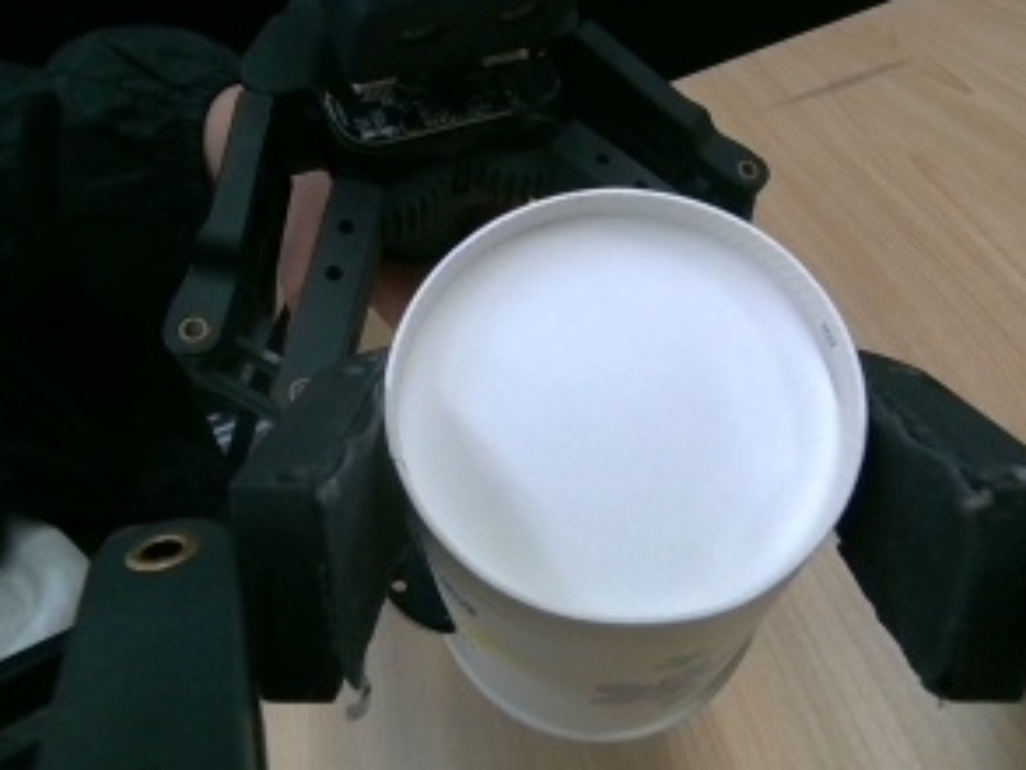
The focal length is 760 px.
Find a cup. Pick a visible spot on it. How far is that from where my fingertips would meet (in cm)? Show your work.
Where the fingertips would meet: pixel (612, 407), depth ≈ 11.2 cm
Cup: pixel (628, 400), depth ≈ 8.7 cm
Ahead = object depth - fingertip depth = 8.7 - 11.2 = -2.5 cm
Right of the fingertips ≈ 0.0 cm
Down from the fingertips ≈ -0.2 cm
Straight-line distance = sqrt(ahead^2 + right^2 + down^2) = sqrt((-2.5)^2 + 0.0^2 + (-0.2)^2) = 2.5 cm
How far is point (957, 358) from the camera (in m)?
0.292
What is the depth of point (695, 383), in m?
0.088
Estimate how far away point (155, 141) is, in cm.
24.5
